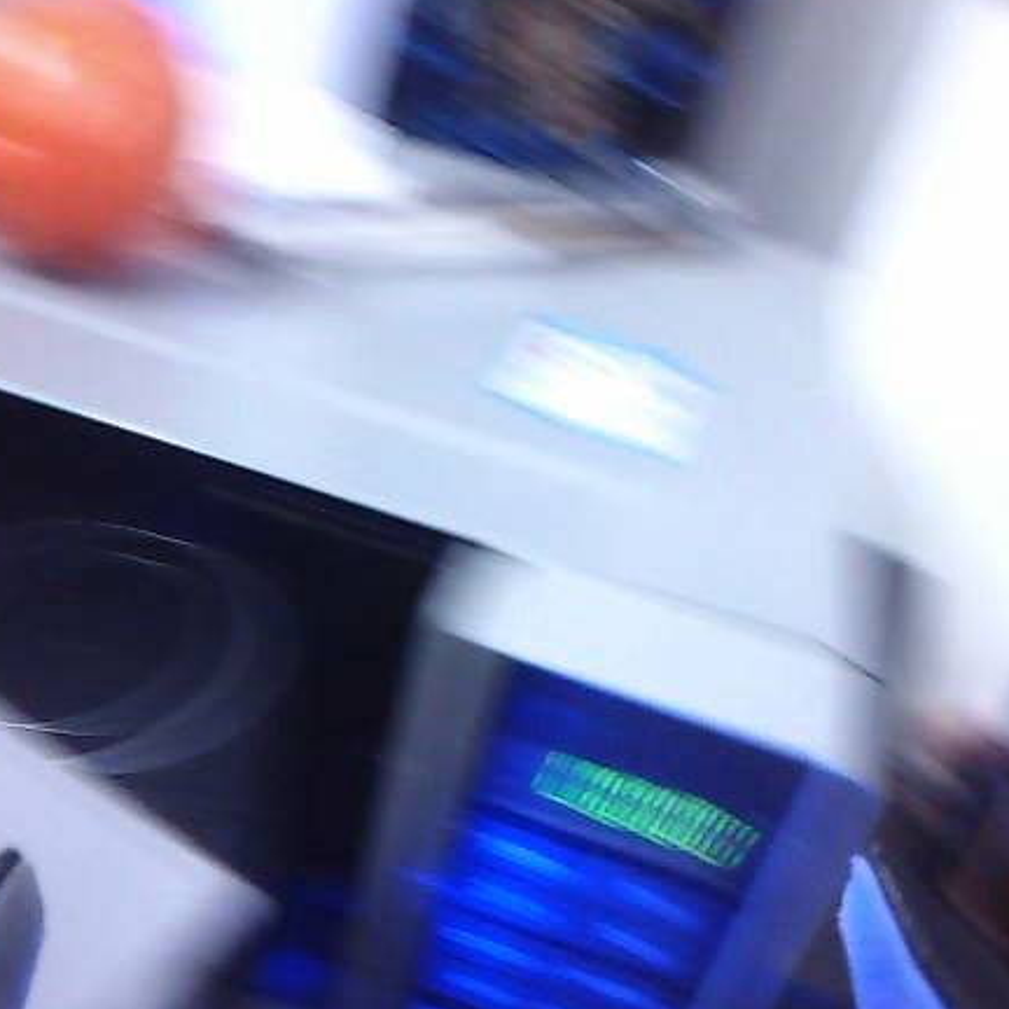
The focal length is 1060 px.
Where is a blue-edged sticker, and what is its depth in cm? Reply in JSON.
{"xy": [606, 386], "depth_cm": 31.8}
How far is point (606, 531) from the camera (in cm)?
25.1
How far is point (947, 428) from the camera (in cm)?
57.2
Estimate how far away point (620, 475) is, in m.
0.28
